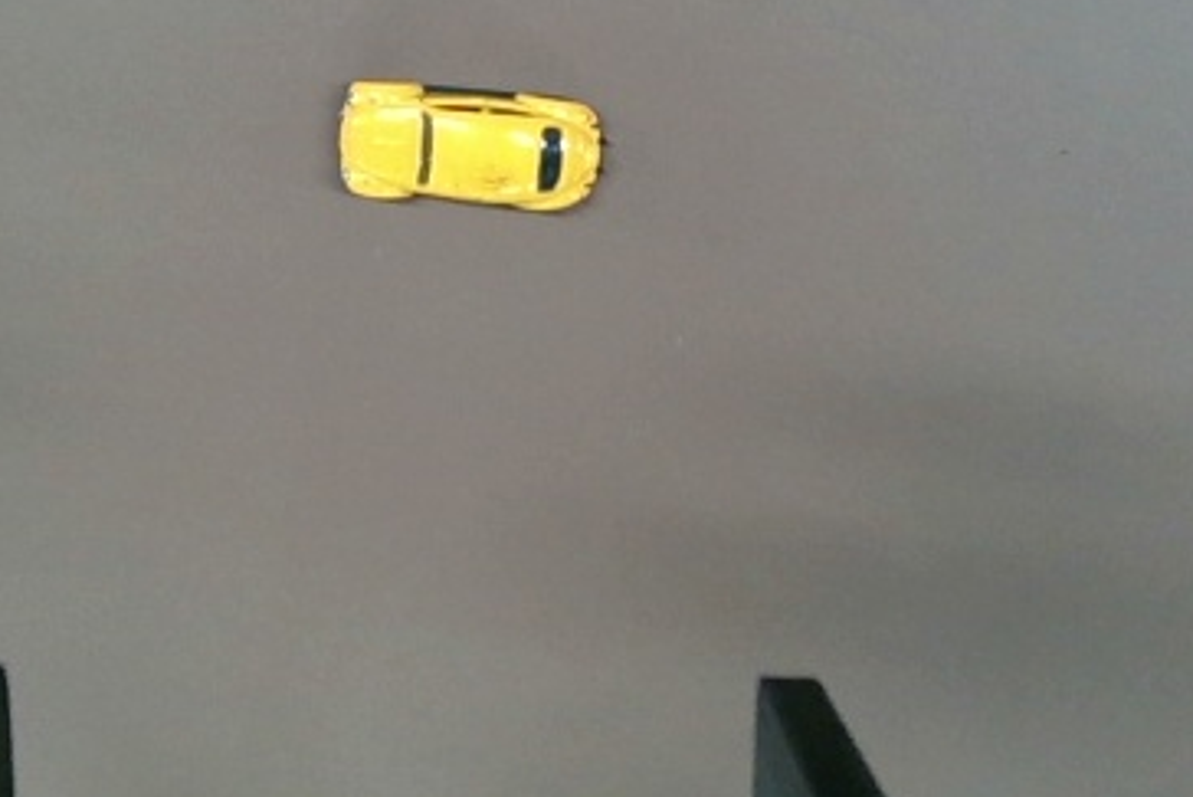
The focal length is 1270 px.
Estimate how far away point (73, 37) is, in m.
0.532
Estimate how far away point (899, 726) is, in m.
0.570
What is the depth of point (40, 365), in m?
0.562
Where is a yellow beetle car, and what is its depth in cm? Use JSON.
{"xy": [414, 139], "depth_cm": 50.8}
